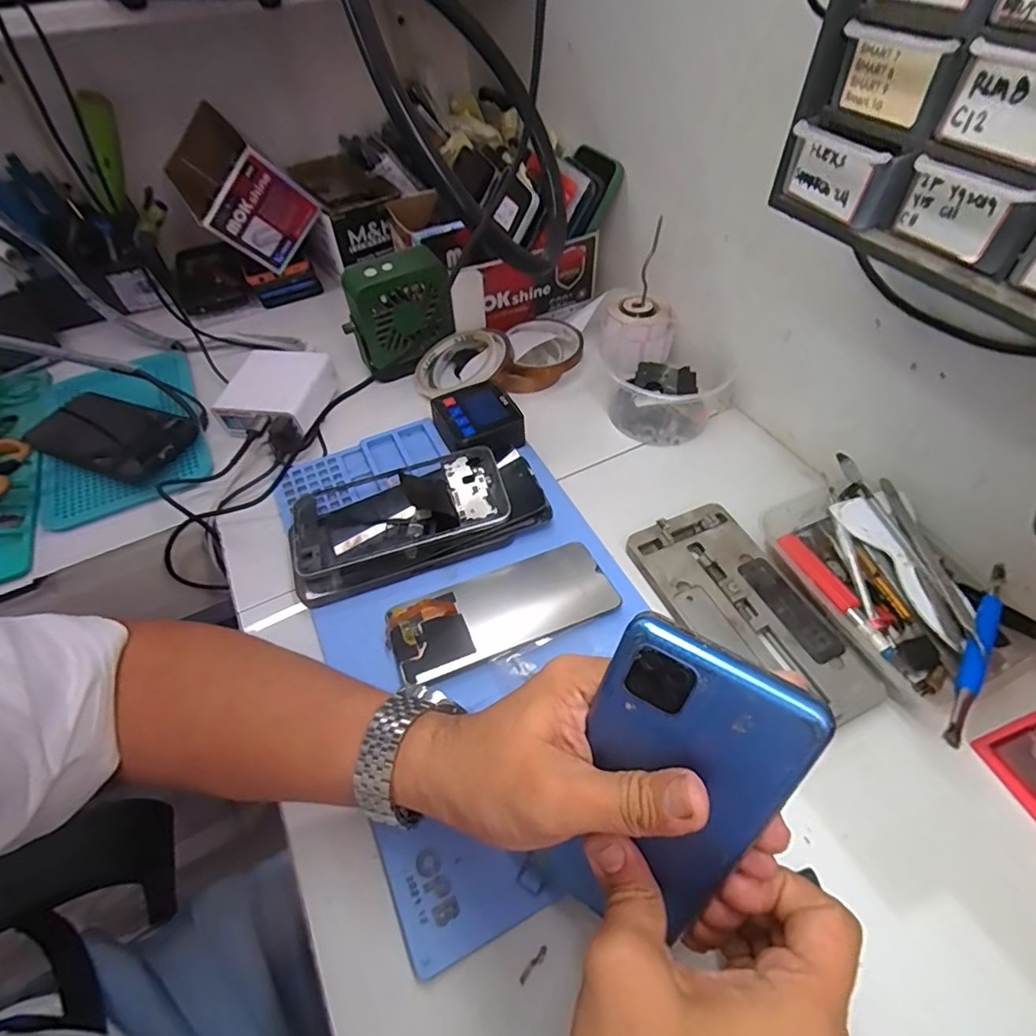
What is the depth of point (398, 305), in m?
0.525
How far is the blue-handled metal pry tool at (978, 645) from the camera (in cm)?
33.0
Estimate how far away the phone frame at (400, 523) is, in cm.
42.9
